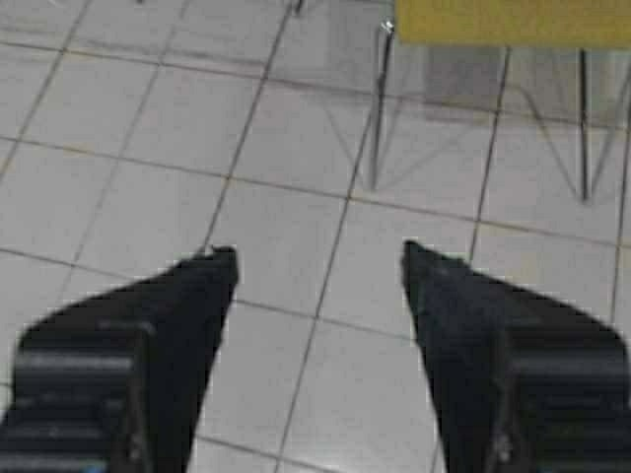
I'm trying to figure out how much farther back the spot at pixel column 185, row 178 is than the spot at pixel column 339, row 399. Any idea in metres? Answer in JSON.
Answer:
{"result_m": 0.23}
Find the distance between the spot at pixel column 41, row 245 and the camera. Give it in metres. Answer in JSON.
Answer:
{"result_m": 1.46}
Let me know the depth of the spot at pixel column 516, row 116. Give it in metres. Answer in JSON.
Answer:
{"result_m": 1.48}
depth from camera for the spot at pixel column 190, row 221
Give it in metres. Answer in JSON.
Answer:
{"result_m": 1.46}
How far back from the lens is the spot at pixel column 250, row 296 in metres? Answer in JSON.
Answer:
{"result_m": 1.38}
